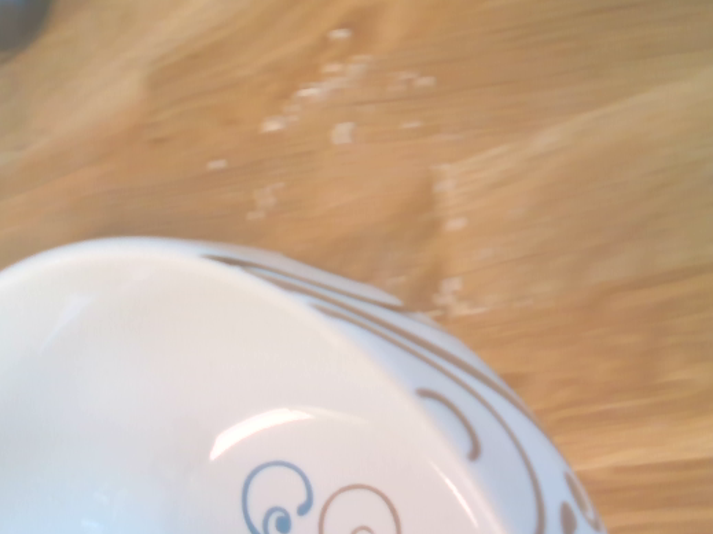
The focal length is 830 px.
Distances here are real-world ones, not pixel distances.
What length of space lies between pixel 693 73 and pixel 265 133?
162mm

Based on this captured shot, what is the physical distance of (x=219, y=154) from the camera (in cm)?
34.1

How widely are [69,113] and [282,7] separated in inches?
5.50

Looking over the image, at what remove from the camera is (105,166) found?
0.389m

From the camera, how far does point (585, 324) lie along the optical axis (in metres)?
0.232

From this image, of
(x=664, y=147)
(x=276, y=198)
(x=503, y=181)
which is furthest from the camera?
(x=276, y=198)

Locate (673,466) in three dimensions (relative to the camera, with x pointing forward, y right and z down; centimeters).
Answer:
(21.2, 8.1, 5.1)

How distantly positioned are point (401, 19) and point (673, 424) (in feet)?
0.538

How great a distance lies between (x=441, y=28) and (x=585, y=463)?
0.489ft

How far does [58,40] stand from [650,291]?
0.330 m

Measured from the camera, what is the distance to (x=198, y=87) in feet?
1.168

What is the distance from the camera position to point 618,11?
24.2 cm

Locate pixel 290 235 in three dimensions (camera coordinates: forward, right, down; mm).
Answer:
(310, -25, -12)

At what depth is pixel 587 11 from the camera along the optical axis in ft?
0.816

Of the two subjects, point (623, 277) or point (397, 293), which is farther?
point (397, 293)

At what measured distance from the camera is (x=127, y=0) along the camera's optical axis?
39.4 cm

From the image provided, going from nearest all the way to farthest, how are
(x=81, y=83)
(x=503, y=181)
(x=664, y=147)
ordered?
(x=664, y=147), (x=503, y=181), (x=81, y=83)

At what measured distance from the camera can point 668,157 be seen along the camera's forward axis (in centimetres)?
22.6

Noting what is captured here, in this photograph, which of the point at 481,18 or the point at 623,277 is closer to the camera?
the point at 623,277

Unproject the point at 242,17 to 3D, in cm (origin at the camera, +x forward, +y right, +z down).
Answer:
(34.6, -4.7, -10.3)

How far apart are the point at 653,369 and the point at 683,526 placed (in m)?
0.039

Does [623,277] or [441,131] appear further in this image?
[441,131]

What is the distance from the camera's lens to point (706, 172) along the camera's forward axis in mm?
219
